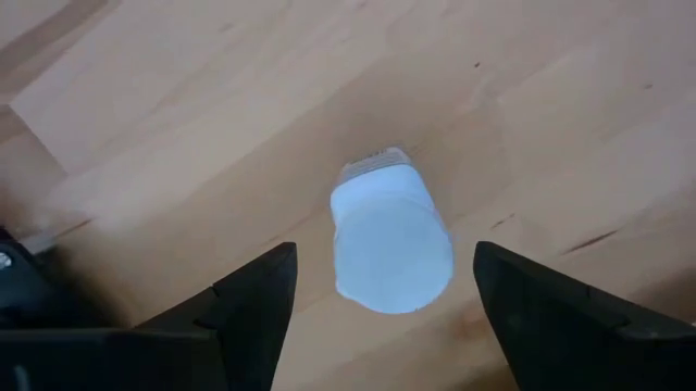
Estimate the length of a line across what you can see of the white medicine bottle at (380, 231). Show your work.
Actual size ≈ 3.6 cm
Edge pixels: (334, 234), (444, 227)
Apparent size = √((444 - 334)² + (234 - 227)²) = 110 px
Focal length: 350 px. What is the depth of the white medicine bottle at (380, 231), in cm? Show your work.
Distance from the camera = focal length × actual size / apparent size = 350 × 3.6 / 110 = 11.5 cm
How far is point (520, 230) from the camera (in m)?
0.20
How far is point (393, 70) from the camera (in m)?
0.18
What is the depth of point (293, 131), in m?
0.19
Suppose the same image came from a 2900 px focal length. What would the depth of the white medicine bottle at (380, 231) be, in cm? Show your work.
Distance from the camera = focal length × actual size / apparent size = 2900 × 3.6 / 110 = 94.9 cm
